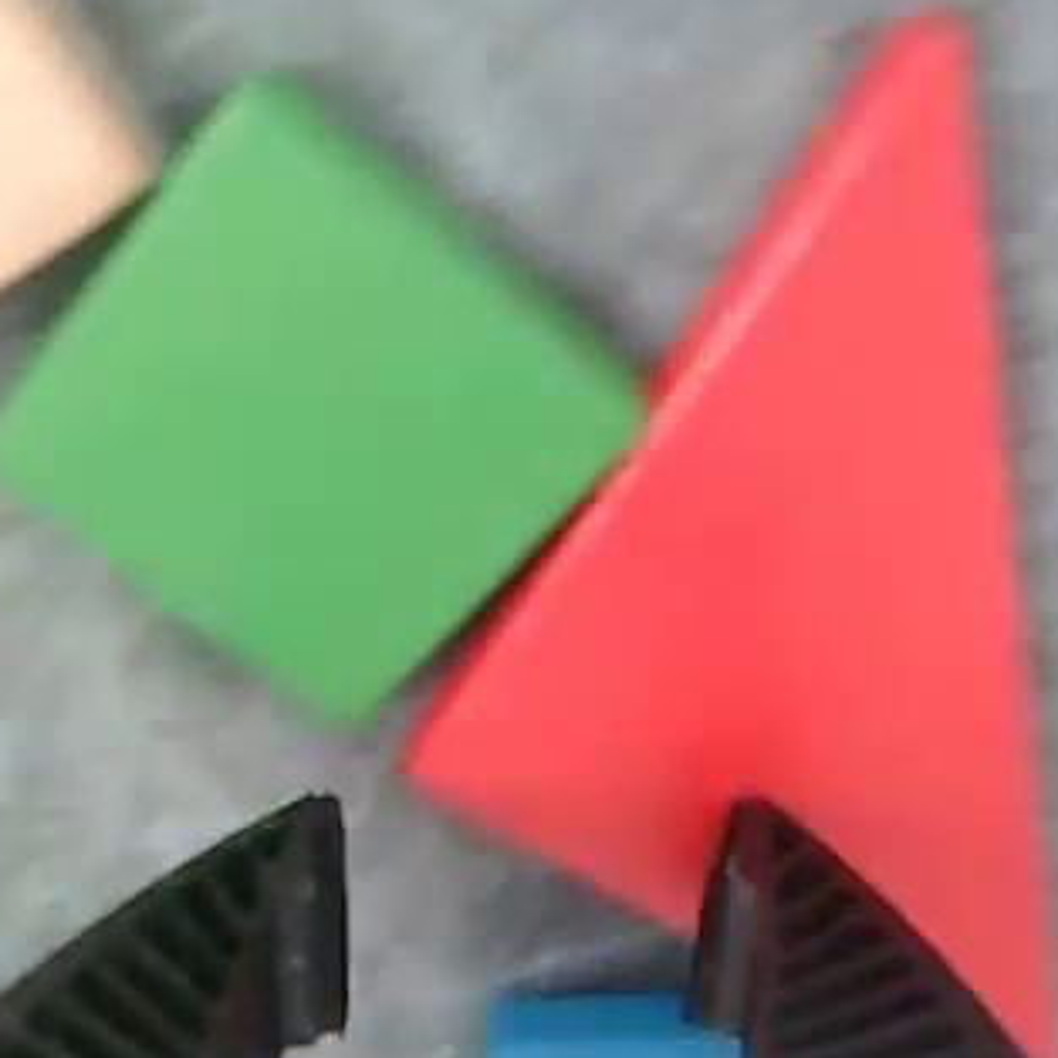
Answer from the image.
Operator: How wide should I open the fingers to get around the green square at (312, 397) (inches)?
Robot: 1.4 inches
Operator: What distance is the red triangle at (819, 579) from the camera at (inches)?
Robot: 4.6 inches
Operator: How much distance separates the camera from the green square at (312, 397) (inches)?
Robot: 4.2 inches
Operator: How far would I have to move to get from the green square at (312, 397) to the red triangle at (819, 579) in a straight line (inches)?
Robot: 1.6 inches
